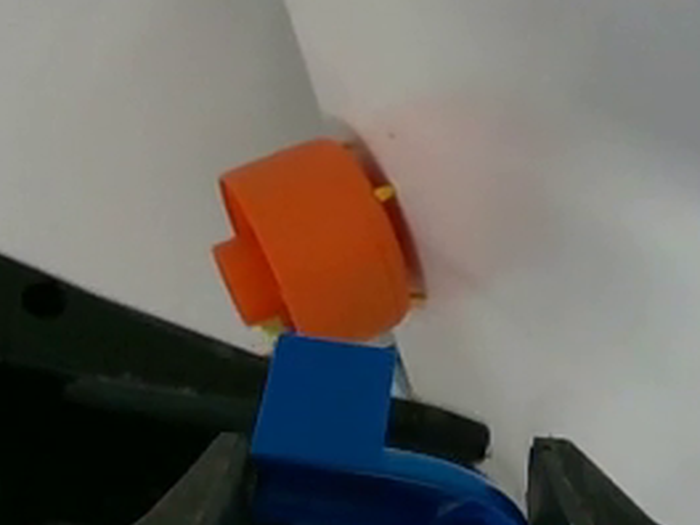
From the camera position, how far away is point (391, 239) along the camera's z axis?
0.68 m

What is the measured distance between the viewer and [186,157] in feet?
2.87

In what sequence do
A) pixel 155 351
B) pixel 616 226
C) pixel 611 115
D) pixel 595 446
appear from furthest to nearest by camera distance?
pixel 595 446 > pixel 616 226 > pixel 611 115 > pixel 155 351

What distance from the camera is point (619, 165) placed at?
14.88 inches

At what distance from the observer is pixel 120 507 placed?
0.20 metres

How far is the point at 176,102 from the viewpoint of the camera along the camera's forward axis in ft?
2.80

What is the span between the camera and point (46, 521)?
0.19 metres

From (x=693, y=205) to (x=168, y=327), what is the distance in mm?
214

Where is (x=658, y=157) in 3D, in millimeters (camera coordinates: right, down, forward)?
(104, -35, 348)

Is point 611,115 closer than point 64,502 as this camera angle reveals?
No

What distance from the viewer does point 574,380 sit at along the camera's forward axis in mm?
512

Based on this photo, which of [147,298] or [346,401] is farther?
[147,298]

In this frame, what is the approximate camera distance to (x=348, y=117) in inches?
28.59

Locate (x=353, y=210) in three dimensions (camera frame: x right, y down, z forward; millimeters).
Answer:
(3, -33, 675)

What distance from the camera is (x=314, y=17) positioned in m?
0.70

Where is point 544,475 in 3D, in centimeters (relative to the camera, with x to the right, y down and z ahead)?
(2.3, 2.5, 11.9)

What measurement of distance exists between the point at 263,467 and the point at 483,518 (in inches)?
1.13

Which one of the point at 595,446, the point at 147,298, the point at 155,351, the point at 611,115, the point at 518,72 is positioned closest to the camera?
the point at 155,351

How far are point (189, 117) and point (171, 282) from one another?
0.14 meters

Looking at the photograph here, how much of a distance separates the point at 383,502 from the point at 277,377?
2.1 cm

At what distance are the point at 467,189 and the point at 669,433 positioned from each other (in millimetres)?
176

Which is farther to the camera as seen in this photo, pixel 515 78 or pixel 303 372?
pixel 515 78

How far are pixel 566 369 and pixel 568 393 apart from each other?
16 millimetres
